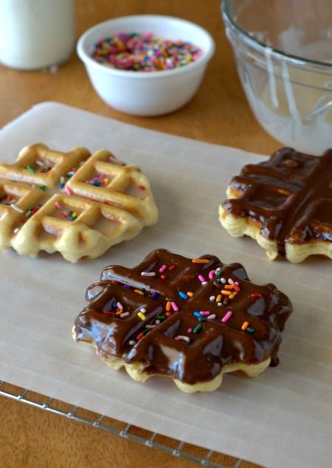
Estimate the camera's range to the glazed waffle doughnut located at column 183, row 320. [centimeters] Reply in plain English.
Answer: Depth: 55.5 centimetres.
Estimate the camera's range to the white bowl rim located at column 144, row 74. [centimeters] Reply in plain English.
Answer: Depth: 70.2 centimetres.
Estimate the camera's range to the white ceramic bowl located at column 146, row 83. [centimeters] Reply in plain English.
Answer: Depth: 70.6 centimetres.
